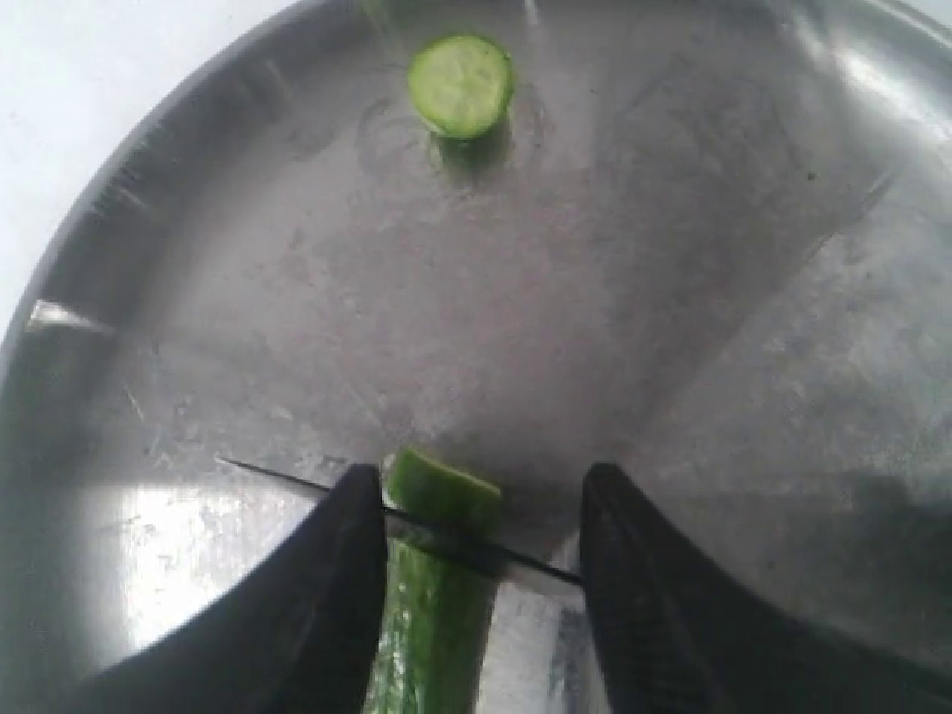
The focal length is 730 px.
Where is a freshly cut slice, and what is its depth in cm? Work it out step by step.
Location: (461, 81)
Opposite edges: (461, 34), (461, 139)
Span in the image = 139 - 34 = 105 px
Actual span ≈ 2.3 cm
Distance from the camera = focal length × actual span / span in the image = 730 × 2.3 / 105 = 16.0 cm
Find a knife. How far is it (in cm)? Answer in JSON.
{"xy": [557, 591], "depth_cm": 15.4}
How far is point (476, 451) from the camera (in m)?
0.16
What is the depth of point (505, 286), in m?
0.17
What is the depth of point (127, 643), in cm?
15.5
